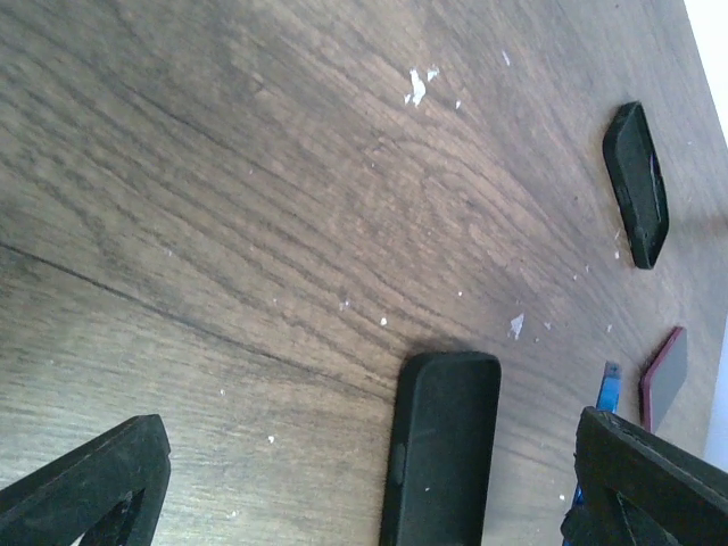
Out of the black case @ [635, 182] and the surface at [138, 355], the one further from the camera is the black case @ [635, 182].
From the viewpoint of this photo, the surface at [317, 106] is 182 millimetres away.
Seen from the camera, of the surface at [622, 267] and the surface at [633, 491] the further one is the surface at [622, 267].
The z-distance from the camera to the surface at [189, 245] is 151 millimetres.
In camera coordinates, the surface at [534, 105] has a depth of 294 millimetres.
From the lens, the surface at [487, 123] is about 260 millimetres away.
